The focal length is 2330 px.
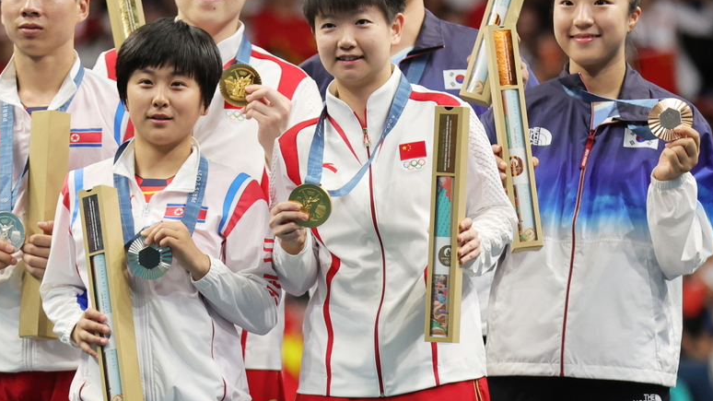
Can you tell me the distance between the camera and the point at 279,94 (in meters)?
7.40

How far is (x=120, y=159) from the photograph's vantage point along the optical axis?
23.0 ft

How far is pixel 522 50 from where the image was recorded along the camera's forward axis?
18.4 m

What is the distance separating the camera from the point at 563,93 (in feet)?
25.9

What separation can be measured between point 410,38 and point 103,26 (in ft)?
40.4

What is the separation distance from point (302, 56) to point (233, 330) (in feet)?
42.6

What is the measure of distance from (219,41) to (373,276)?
1650mm

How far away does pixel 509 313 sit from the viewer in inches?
303

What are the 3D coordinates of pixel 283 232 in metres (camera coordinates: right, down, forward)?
(-0.21, 0.09, 6.59)

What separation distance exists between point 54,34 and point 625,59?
1935 millimetres

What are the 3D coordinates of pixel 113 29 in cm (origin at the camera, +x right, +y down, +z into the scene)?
(-89, -63, 857)

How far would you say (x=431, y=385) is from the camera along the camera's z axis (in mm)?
6692

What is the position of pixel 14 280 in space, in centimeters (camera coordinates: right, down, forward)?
(-109, 26, 745)

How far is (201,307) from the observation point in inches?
269

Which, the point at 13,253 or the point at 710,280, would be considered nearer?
the point at 13,253

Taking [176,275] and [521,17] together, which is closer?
[176,275]

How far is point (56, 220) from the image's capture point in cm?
704

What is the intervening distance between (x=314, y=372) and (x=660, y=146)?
151cm

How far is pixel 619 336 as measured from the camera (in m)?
7.42

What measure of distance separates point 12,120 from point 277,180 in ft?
3.05
